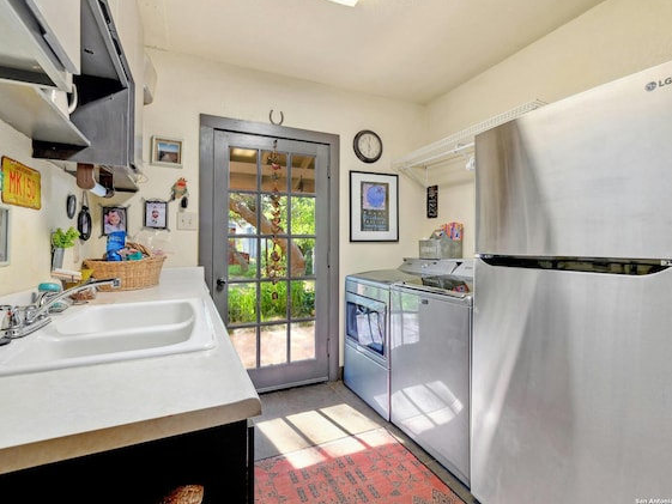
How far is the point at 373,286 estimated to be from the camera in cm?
243

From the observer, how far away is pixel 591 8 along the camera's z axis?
1.83 meters

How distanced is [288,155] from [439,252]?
1.38m

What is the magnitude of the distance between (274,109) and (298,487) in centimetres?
243

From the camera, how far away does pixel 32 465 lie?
49 cm

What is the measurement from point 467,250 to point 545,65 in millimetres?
1287

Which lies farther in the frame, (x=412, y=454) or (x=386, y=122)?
(x=386, y=122)

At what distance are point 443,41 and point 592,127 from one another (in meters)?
1.46

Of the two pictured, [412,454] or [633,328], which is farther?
[412,454]

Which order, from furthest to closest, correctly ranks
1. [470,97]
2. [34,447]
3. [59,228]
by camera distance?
[470,97] → [59,228] → [34,447]

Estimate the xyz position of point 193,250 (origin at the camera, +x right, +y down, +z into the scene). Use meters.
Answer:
(-0.98, -0.01, 2.48)

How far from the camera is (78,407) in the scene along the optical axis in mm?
576

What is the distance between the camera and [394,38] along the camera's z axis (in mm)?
2162

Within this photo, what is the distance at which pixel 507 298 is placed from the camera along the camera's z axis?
4.35ft

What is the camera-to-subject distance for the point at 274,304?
272cm

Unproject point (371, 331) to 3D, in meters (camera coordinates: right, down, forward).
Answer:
(0.26, 0.56, 2.47)

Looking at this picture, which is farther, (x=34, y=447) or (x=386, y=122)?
(x=386, y=122)

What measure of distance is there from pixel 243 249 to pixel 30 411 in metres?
2.09

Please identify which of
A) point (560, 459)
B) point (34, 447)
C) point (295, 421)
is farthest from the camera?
point (295, 421)

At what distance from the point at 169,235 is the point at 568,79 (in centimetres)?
266

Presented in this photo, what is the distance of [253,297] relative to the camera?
266cm

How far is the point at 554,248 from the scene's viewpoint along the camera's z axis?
116cm

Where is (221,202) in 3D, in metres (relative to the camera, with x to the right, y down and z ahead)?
(-0.82, -0.35, 2.54)
